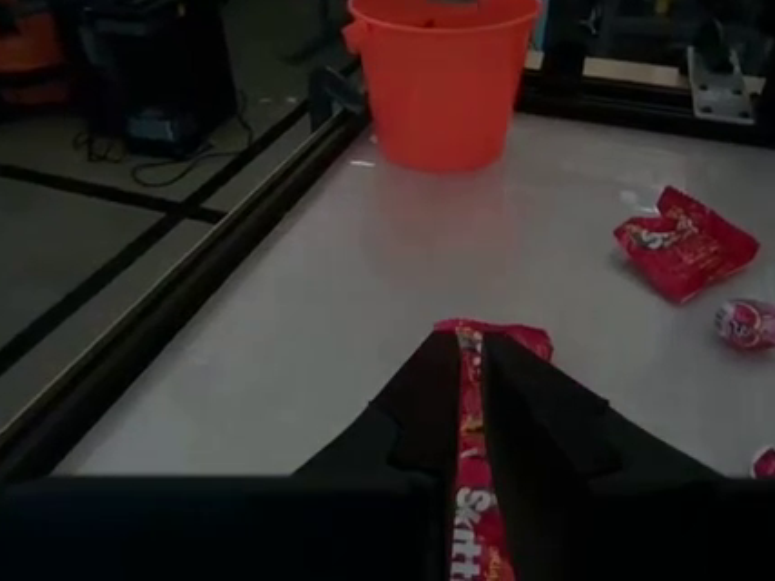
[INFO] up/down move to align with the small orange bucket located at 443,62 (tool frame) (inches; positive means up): 1.8
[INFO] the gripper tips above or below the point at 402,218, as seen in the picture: below
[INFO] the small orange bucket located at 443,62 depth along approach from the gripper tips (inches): 13.1
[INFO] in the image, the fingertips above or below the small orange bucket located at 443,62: below
